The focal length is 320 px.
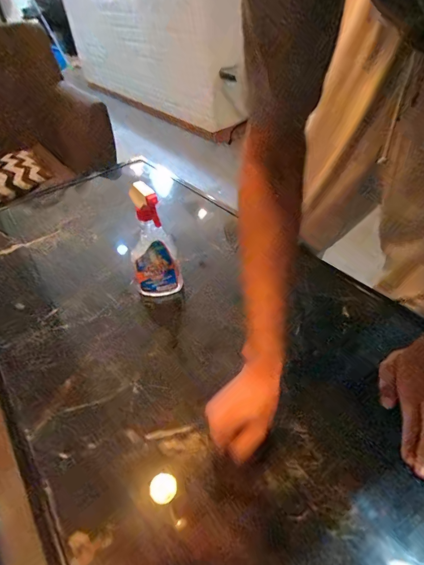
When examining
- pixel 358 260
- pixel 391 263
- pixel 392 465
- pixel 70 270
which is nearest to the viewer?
pixel 392 465

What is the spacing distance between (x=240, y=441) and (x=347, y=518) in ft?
0.499

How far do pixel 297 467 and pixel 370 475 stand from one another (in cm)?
8.6

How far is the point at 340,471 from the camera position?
40.3 centimetres

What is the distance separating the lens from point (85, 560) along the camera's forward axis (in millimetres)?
342

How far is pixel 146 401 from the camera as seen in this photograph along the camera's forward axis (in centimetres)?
48.3

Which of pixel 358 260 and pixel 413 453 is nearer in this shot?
pixel 413 453

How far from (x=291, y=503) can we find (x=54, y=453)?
1.018 ft

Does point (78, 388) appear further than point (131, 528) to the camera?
Yes

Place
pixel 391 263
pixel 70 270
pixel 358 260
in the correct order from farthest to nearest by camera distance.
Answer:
pixel 358 260, pixel 70 270, pixel 391 263

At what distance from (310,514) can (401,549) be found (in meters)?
0.093

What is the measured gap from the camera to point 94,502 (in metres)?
0.387

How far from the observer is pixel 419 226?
536 millimetres

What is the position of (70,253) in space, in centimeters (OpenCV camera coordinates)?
(-35.8, -7.2, 79.6)

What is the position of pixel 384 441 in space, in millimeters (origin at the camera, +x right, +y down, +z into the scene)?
(225, 209, 429)

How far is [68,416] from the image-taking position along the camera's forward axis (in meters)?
0.462

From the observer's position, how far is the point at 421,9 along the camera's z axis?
383mm

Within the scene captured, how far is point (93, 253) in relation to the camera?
82.8cm

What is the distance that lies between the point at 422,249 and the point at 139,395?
512mm

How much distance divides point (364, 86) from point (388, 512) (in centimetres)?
53.9

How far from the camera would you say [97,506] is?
38.5cm

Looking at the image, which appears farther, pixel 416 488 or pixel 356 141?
pixel 356 141

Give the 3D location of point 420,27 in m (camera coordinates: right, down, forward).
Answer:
(0.242, -0.297, 0.394)
